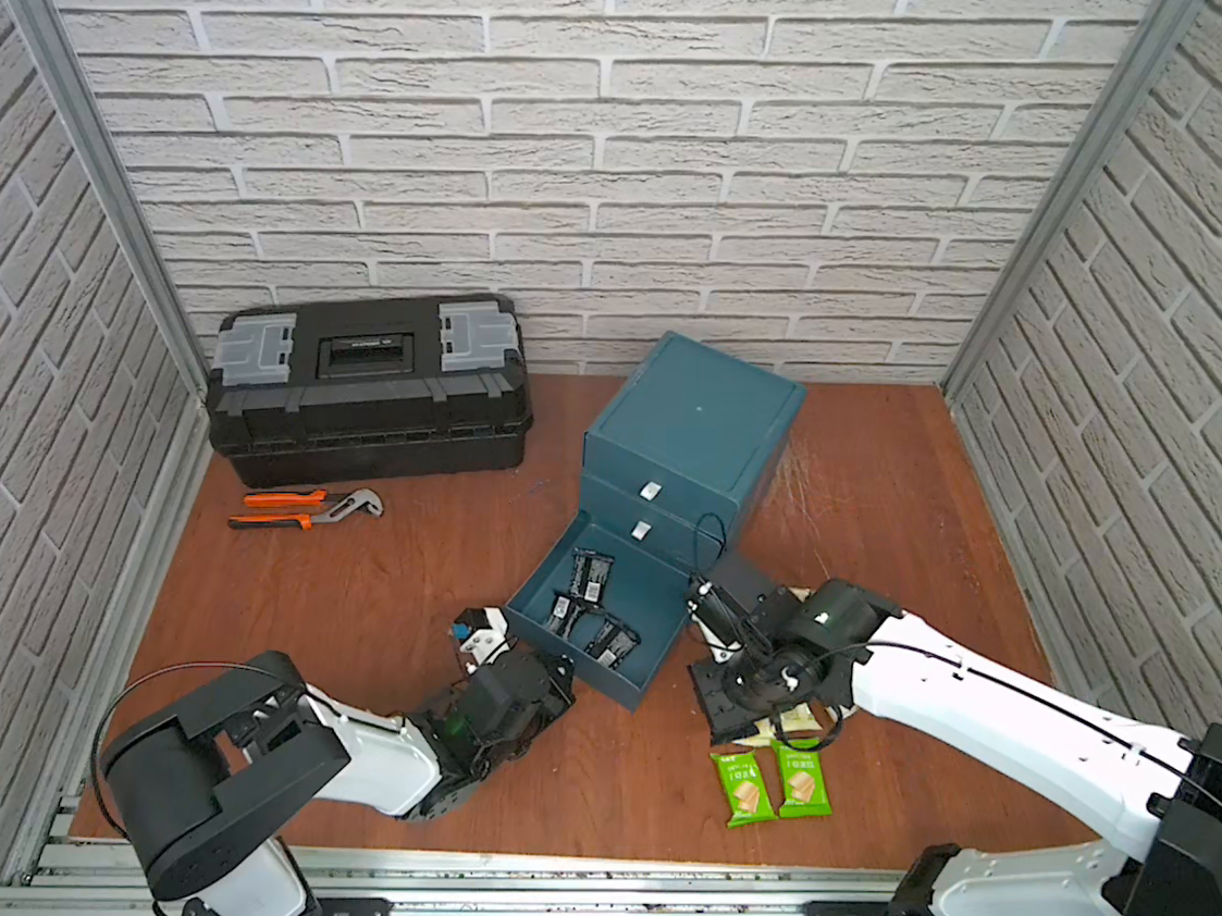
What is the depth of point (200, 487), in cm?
111.4
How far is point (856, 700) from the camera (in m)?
0.558
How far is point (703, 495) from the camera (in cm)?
82.7
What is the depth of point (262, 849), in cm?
48.0
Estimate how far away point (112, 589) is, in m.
1.038
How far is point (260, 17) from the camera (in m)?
0.858
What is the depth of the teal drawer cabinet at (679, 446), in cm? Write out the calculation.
Edge pixels: (635, 538), (723, 355)
Real size ≈ 24.5 cm
Size in the image = sqrt((723 - 635)^2 + (538 - 355)^2) = 203 px
Focal length ≈ 790 px
Distance from the camera = focal length * real size / size in the image = 790 * 24.5 / 203 = 95.3 cm
